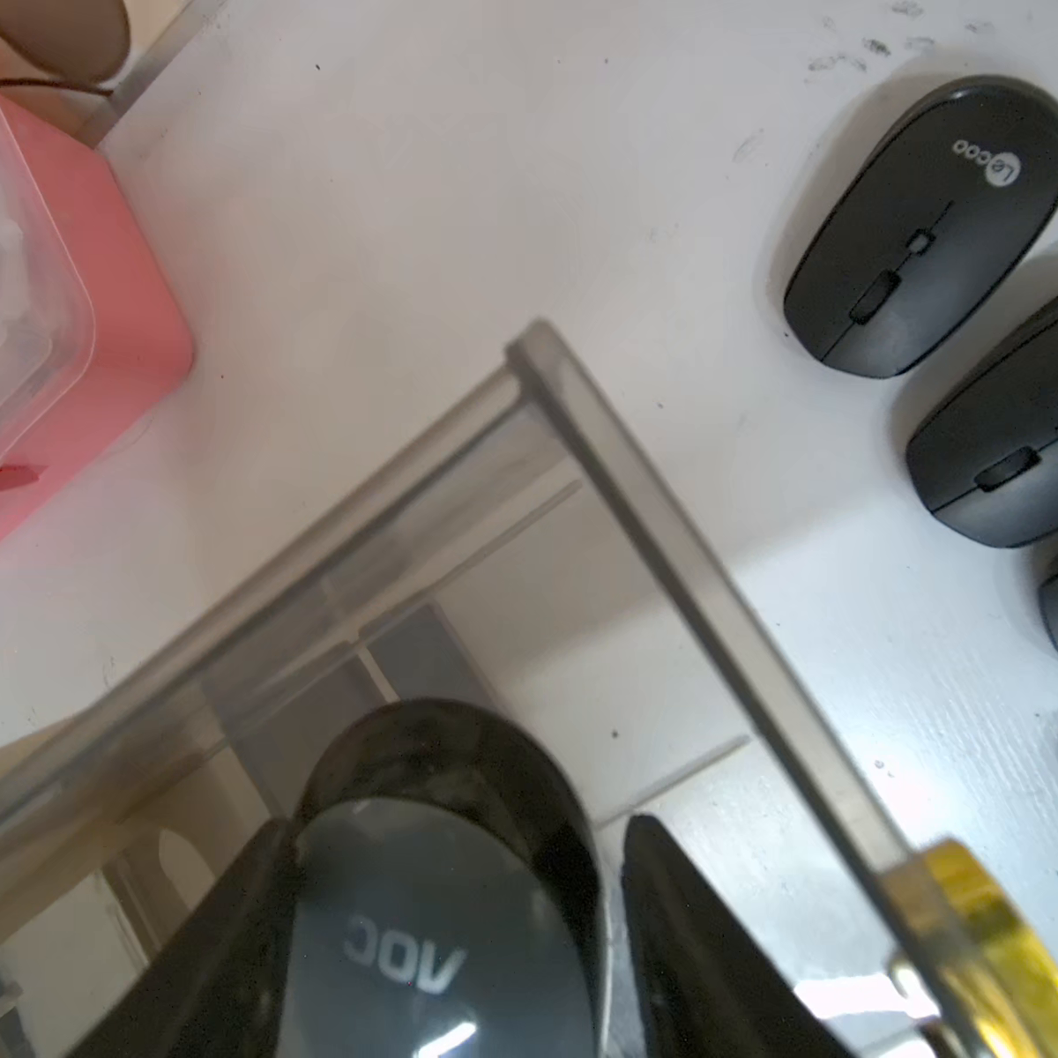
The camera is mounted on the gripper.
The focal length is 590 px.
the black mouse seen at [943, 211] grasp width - 5.6 cm
